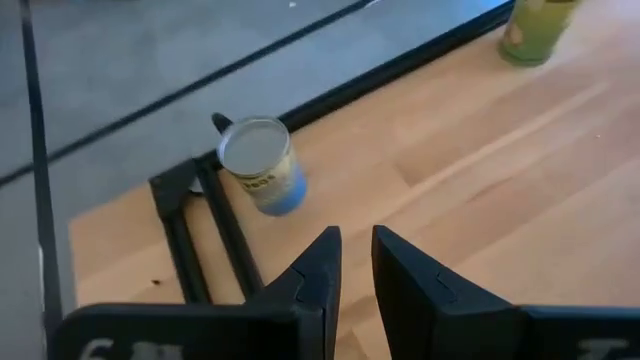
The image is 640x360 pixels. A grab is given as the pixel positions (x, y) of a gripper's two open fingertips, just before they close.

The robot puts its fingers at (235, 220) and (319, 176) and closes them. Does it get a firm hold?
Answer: No

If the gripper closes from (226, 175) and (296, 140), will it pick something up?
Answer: Yes

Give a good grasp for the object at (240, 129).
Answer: [[222, 181], [300, 139]]

